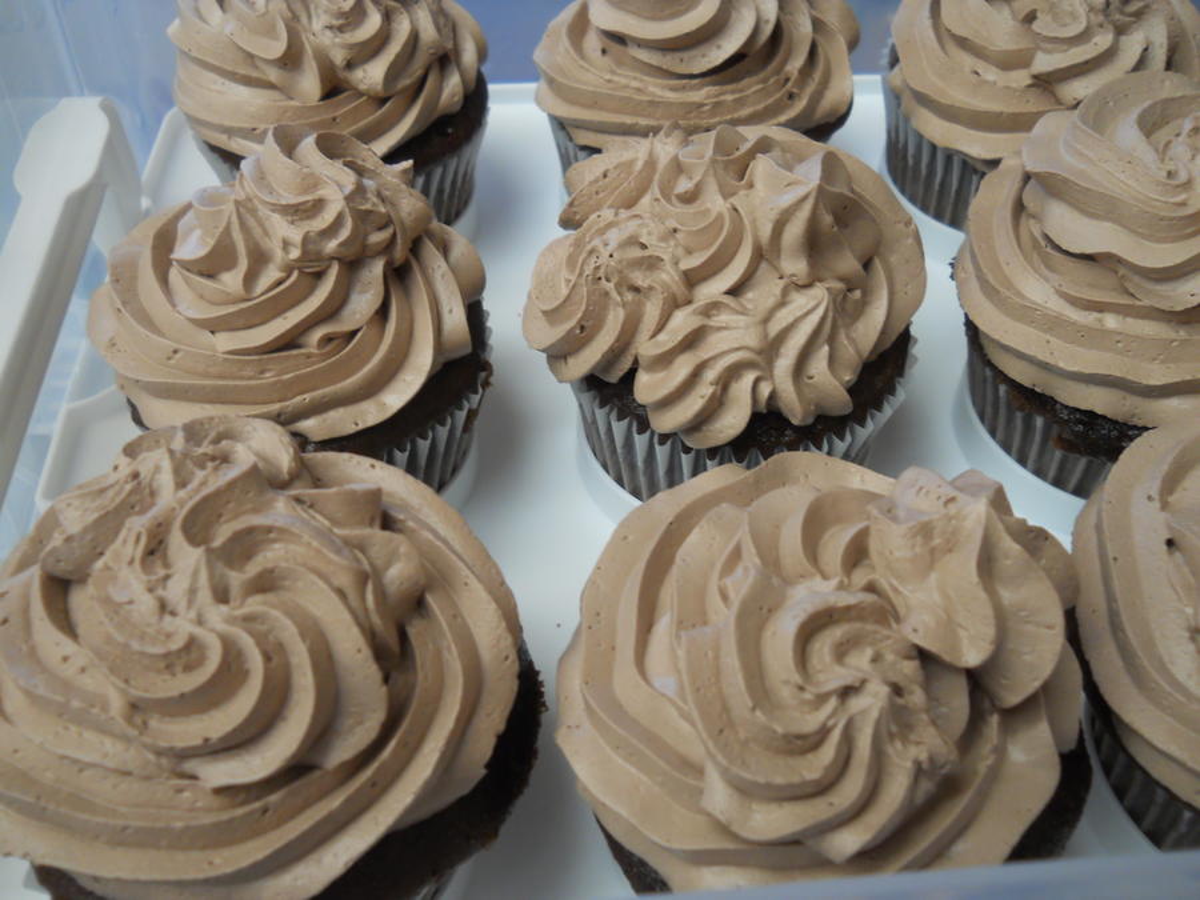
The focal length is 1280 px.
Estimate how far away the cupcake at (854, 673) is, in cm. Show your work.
Edge pixels: (558, 670), (1082, 673)
Real size ≈ 7.6 cm
Size in the image = √((1082 - 558)² + (673 - 670)²) = 524 px
Distance from the camera = focal length × real size / size in the image = 1280 × 7.6 / 524 = 18.6 cm
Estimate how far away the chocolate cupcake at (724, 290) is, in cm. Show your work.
Edge pixels: (524, 305), (920, 305)
Real size ≈ 7.5 cm
Size in the image = 920 - 524 = 396 px
Distance from the camera = focal length × real size / size in the image = 1280 × 7.5 / 396 = 24.2 cm
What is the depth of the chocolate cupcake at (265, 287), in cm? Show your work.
Edge pixels: (88, 312), (486, 312)
Real size ≈ 7.3 cm
Size in the image = 486 - 88 = 398 px
Distance from the camera = focal length × real size / size in the image = 1280 × 7.3 / 398 = 23.5 cm
